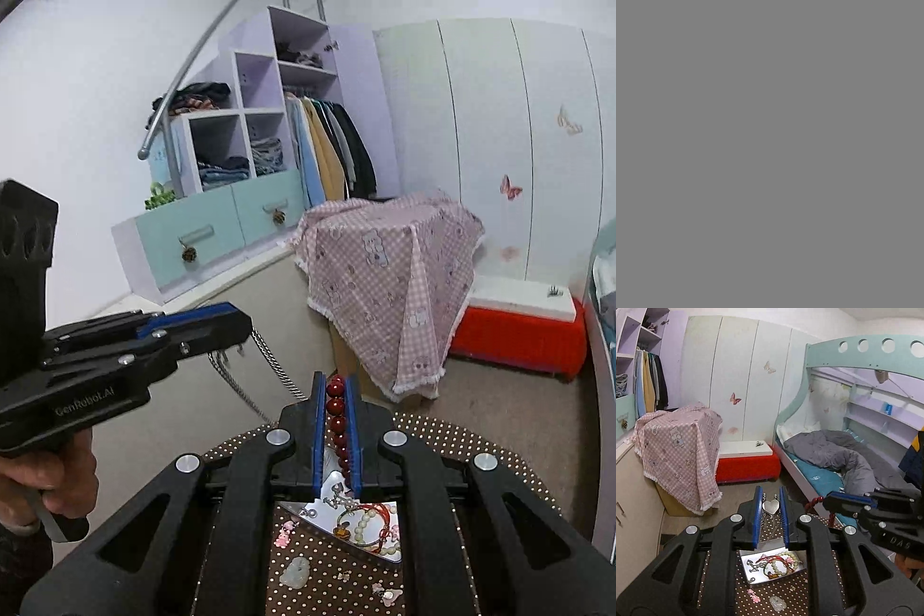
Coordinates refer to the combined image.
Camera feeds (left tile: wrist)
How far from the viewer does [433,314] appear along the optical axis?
921mm

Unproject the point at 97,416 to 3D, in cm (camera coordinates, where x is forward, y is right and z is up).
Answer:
(7.8, -7.5, -3.8)

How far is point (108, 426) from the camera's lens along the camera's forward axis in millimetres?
636

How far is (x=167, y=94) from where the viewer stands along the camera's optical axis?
69.6 centimetres

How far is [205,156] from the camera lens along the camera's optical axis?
1015mm

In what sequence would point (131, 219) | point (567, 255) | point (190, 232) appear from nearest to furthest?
point (131, 219)
point (190, 232)
point (567, 255)

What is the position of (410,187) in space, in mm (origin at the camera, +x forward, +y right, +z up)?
(1442, 553, 670)

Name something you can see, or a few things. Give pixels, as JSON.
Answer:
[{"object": "jade pendant", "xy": [295, 572]}, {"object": "red bead bracelet", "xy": [337, 407]}]

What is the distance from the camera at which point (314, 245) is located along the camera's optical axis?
1107mm

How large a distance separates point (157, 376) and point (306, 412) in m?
0.07

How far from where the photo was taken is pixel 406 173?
1.42m

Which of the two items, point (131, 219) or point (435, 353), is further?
point (435, 353)

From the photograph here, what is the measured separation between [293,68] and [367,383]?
5.104ft

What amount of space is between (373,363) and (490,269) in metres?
0.88

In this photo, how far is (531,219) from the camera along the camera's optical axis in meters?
1.10

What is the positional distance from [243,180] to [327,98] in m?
0.87

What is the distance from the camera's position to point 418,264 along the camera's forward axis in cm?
86.8

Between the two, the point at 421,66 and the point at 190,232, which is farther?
the point at 421,66
